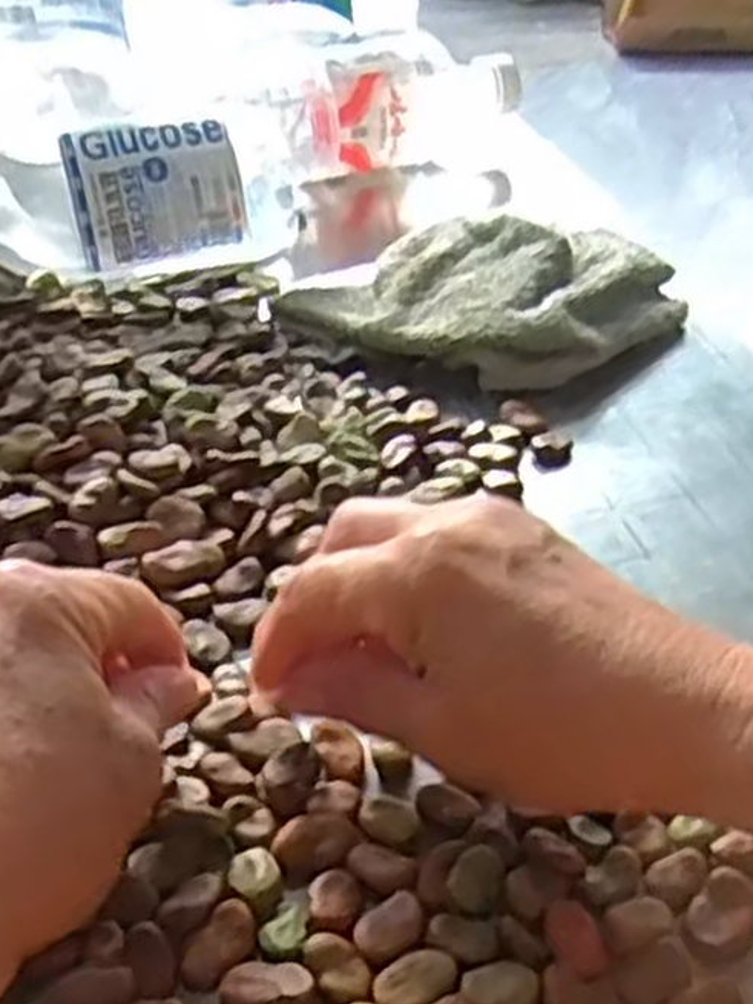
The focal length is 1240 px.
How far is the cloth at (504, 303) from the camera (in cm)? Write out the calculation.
Edge pixels: (272, 303), (686, 316)
Actual span: about 18.2 cm
Span in the image = sqrt((686 - 272)^2 + (316 - 303)^2) = 414 px
Depth = focal length * actual span / span in the image = 1240 * 18.2 / 414 = 54.5 cm
